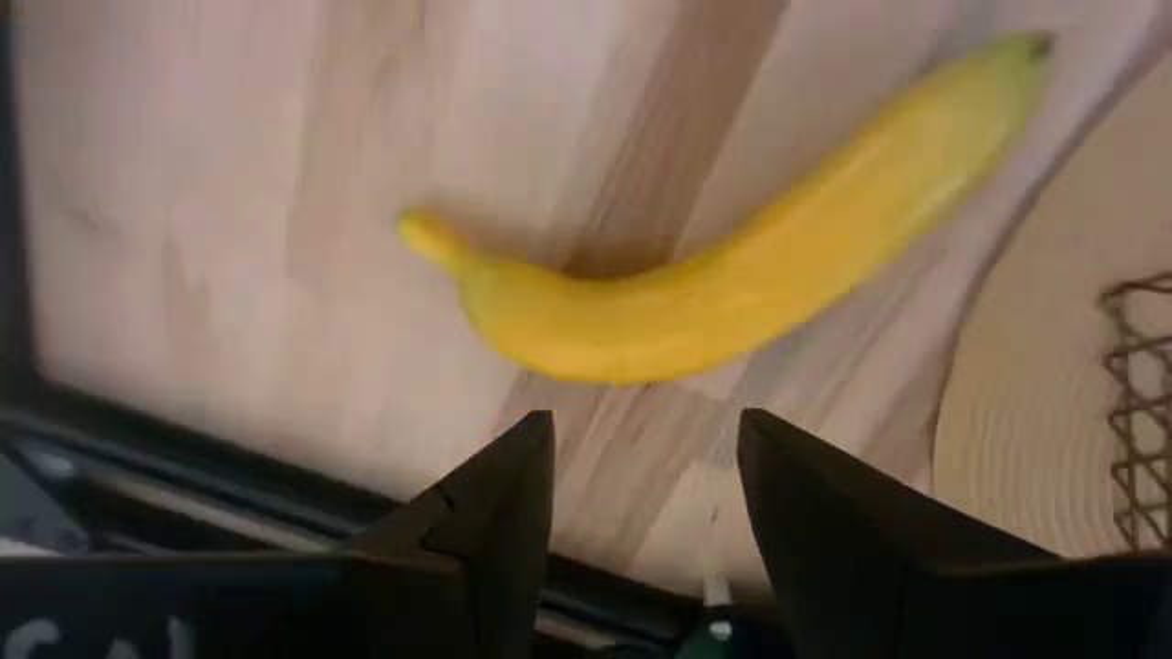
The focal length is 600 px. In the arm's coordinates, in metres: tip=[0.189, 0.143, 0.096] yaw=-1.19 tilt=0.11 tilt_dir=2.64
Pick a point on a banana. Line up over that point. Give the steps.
Banana: pixel (652, 326)
Where the gripper would land: (648, 294)
Gap right in the picture ≈ 0.002 m
Gap up in the picture ≈ -0.009 m
Picture right, in the arm's axes = (cos(yaw), sin(yaw)) = (cos(-1.19), sin(-1.19)) = (0.372, -0.928)
Picture up, in the arm's axes = (-sin(yaw), cos(yaw)) = (0.928, 0.372)
Move = gap right × picture right + gap up × picture up = 0.002 × (0.372, -0.928) + (-0.009) × (0.928, 0.372) = (-0.008, -0.005) m
Target = tip + move = (0.189, 0.143) + (-0.008, -0.005) = (0.181, 0.138) m
Length of the move = √((-0.008)² + (-0.005)²) = 0.009 m
Lined up before moving (within 0.02 m)? 0.009 < 0.02, so yes
